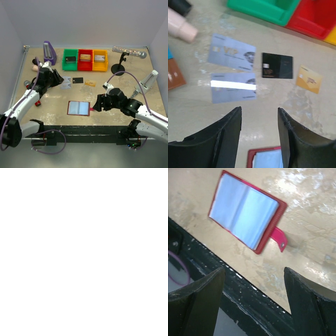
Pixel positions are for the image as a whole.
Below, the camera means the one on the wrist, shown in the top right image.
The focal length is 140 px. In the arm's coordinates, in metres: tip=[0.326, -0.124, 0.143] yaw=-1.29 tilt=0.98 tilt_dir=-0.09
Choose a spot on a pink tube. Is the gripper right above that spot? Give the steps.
Pink tube: pixel (171, 25)
Spot straight below the gripper: (228, 102)
Offset right in the image ~ -0.089 m
Offset up in the image ~ 0.112 m
Image right, in the arm's axes = (cos(yaw), sin(yaw)) = (cos(-1.29), sin(-1.29)) = (0.277, -0.961)
Image up, in the arm's axes = (-sin(yaw), cos(yaw)) = (0.961, 0.277)
Move = offset right * image right + offset up * image up = -0.089 * (0.277, -0.961) + 0.112 * (0.961, 0.277) = (0.083, 0.117) m
Goal = tip + move = (0.326, -0.124) + (0.083, 0.117) = (0.409, -0.007) m
Length of the move = sqrt(0.083**2 + 0.117**2) = 0.143 m
Lined up (within 0.02 m)? 0.143 >= 0.02, so no
